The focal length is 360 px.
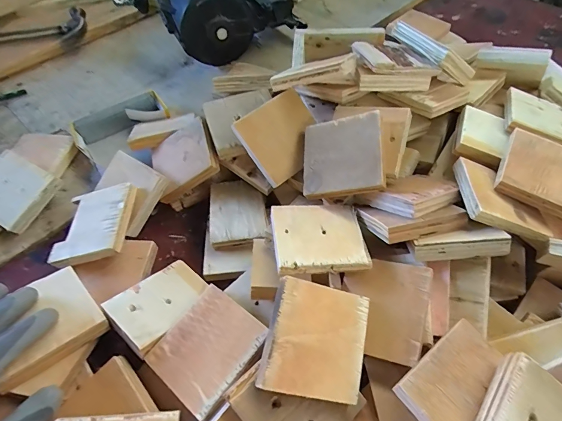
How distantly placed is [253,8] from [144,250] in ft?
1.467

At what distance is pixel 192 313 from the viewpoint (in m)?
0.363

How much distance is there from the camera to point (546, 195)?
0.333 m

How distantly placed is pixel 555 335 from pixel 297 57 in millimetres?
465

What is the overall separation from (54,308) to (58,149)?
10.49 inches

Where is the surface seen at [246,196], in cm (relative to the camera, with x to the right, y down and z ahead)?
(-4.1, -1.8, 45.5)

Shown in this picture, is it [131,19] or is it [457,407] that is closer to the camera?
[457,407]

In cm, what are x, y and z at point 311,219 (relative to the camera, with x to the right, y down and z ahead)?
(3.3, 0.9, 37.6)

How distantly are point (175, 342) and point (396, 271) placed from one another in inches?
8.70

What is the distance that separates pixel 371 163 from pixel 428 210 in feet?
0.246

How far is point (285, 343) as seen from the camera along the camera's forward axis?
29.5 cm

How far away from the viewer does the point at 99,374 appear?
0.350 metres

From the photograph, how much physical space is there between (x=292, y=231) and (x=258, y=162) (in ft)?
0.365

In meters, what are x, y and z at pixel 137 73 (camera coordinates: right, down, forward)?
(-0.245, -0.237, 0.650)

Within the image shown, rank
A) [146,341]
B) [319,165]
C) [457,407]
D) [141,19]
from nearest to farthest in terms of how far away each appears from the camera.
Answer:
[457,407]
[146,341]
[319,165]
[141,19]

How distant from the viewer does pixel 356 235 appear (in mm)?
361

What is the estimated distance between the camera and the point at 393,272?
343mm

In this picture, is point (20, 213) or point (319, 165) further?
point (20, 213)

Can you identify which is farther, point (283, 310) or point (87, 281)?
point (87, 281)

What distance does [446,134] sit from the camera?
447 millimetres

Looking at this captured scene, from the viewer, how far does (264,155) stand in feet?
1.396

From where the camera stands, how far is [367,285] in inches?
13.80

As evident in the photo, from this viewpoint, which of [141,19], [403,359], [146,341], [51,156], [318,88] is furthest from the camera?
[141,19]
